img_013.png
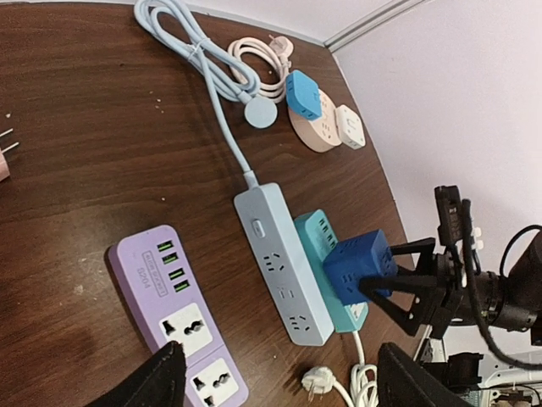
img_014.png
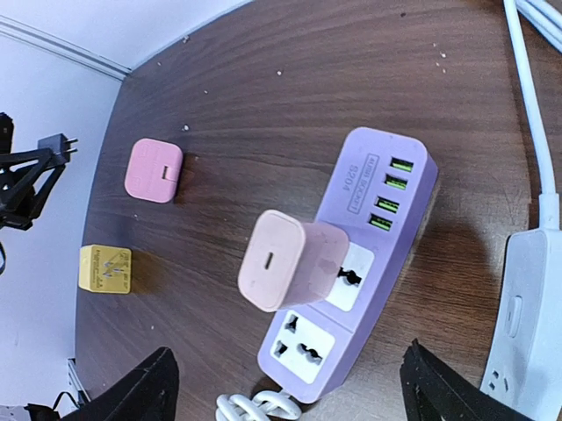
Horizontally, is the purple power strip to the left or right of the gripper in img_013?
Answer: left
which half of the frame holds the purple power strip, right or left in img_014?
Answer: right
